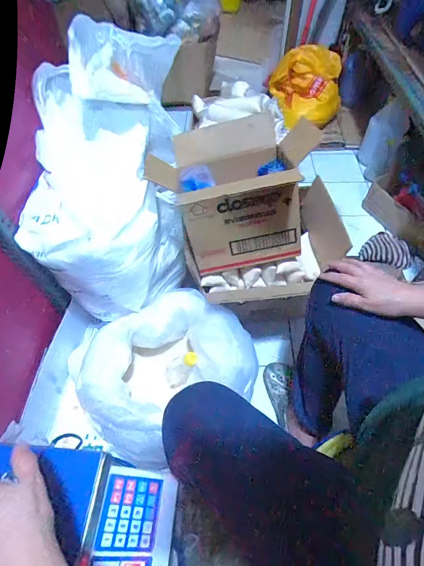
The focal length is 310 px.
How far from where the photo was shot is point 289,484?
40.7 centimetres

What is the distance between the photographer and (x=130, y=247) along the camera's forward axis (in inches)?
27.17

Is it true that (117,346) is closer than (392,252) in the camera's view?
Yes

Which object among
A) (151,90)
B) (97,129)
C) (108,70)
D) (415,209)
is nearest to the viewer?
(108,70)

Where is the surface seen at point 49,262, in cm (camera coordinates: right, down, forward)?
(-33.2, -4.1, 63.3)

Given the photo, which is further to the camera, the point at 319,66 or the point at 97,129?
the point at 319,66

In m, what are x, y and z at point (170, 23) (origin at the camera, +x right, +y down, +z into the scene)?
(-0.196, -1.209, 1.449)

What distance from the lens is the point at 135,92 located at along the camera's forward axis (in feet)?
2.411

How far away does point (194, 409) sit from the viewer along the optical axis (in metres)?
0.438

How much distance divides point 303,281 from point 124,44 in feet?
2.294

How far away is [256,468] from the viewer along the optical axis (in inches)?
16.58

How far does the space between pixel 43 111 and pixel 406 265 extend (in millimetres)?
1143

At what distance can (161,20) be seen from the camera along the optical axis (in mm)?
1427

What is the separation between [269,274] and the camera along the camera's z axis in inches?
31.02

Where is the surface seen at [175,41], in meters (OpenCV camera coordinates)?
(-0.097, -0.644, 0.828)

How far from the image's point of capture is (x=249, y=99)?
0.883m

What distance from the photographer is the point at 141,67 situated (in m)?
0.790

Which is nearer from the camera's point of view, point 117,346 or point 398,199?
point 117,346

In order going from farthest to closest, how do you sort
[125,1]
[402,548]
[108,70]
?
[125,1] → [108,70] → [402,548]

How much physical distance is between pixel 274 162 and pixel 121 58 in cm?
42.6

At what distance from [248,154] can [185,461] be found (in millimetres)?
683

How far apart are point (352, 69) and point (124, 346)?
1.706m

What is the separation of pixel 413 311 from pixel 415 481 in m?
0.301
